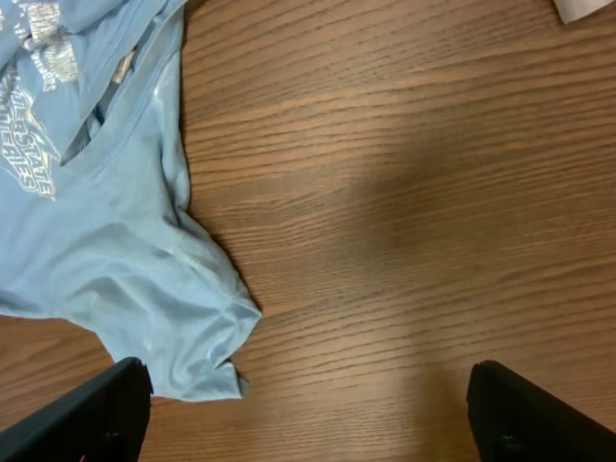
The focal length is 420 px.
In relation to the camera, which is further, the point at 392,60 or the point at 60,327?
the point at 60,327

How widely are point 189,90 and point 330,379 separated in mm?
273

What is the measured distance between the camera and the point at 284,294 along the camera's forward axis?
1.178 ft

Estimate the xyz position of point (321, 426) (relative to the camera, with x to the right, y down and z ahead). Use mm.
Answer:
(13, 183, 390)

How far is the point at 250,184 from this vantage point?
33.8 cm

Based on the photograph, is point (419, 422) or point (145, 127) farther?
point (419, 422)

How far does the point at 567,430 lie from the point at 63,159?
0.398 m

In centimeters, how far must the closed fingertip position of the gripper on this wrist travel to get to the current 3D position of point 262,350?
29.5

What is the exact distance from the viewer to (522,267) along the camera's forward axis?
0.321 m

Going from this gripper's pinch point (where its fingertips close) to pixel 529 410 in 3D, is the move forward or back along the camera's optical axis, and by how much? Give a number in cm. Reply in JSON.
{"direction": "back", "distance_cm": 2.5}

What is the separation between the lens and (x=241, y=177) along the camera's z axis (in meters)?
0.337

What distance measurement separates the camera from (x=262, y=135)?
1.069 ft

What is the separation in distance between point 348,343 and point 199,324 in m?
0.135

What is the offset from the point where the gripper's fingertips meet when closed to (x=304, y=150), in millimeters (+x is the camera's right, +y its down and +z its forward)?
(-2, -97, 229)

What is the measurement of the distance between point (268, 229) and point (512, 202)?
7.46 inches

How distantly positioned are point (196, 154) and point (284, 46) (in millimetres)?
109

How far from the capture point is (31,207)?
0.375 metres

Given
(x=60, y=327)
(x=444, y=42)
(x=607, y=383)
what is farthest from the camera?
(x=60, y=327)

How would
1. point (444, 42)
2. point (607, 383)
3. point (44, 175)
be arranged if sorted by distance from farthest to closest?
point (44, 175), point (607, 383), point (444, 42)

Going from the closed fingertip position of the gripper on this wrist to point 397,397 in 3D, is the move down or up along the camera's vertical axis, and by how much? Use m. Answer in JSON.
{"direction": "down", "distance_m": 0.113}

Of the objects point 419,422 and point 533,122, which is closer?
point 533,122

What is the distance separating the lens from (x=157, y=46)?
0.319 meters

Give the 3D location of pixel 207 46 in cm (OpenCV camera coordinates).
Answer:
(-7.7, -14.0, 31.5)

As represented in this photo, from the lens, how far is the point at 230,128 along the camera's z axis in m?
0.328

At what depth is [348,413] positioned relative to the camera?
381mm

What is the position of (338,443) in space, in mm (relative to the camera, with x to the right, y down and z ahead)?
(28, 200, 391)

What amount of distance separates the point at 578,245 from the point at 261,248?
0.245 m
